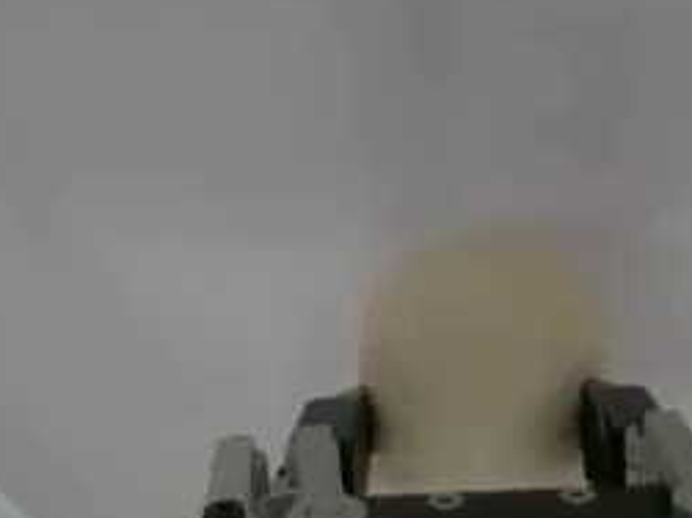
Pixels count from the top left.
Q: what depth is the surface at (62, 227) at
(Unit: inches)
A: 9.9 in.
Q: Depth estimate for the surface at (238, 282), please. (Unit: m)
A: 0.257 m.
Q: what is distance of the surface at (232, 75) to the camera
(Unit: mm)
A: 250 mm.
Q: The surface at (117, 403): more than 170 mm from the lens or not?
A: Yes.
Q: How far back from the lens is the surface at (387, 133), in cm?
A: 25.7 cm.
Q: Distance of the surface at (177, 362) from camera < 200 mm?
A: No.
